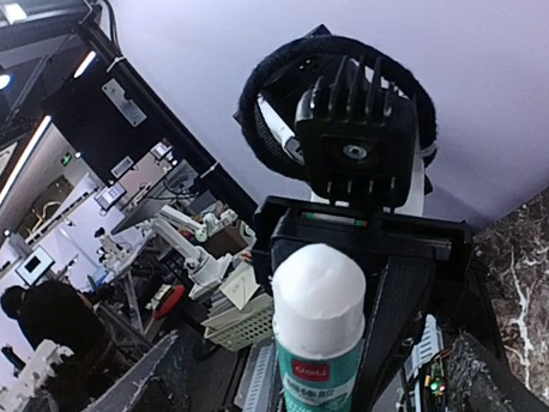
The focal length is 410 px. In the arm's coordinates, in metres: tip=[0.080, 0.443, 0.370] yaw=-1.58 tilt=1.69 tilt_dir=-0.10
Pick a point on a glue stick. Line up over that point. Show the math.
Glue stick: at (318, 285)
Where the gripper would land: (317, 357)
Error right in the picture ≈ 0.015 m
Error up in the picture ≈ -0.001 m
Picture right, in the arm's axes = (cos(yaw), sin(yaw)) = (cos(-1.58), sin(-1.58)) = (-0.009, -1.000)
Picture up, in the arm's axes = (-sin(yaw), cos(yaw)) = (1.000, -0.009)
Move = error right · picture right + error up · picture up = 0.015 · (-0.009, -1.000) + (-0.001) · (1.000, -0.009) = (-0.001, -0.015) m
Target = tip + move = (0.080, 0.443) + (-0.001, -0.015) = (0.079, 0.428) m
Length of the move = √((-0.001)² + (-0.015)²) = 0.015 m
Lined up to begin with (within 0.02 m)? 0.015 < 0.02, so yes
